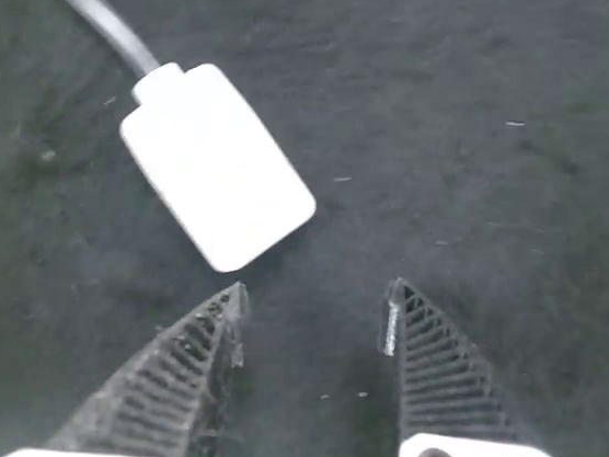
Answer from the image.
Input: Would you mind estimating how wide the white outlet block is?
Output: 0.033 m.
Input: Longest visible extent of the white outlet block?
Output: 0.055 m.
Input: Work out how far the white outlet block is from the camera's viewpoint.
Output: 0.130 m.
